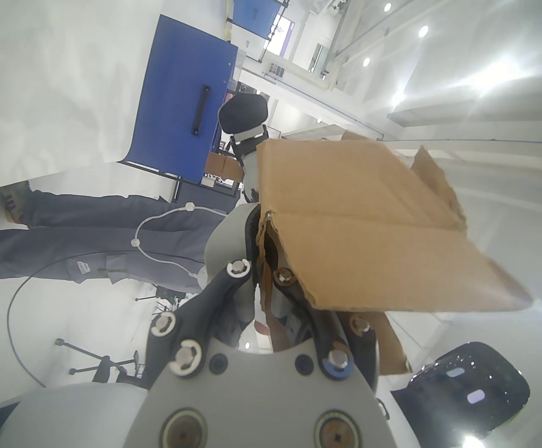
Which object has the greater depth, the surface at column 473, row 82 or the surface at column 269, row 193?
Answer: the surface at column 473, row 82
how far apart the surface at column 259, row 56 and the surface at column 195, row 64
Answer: 5.96 metres
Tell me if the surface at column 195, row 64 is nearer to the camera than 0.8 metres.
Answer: yes
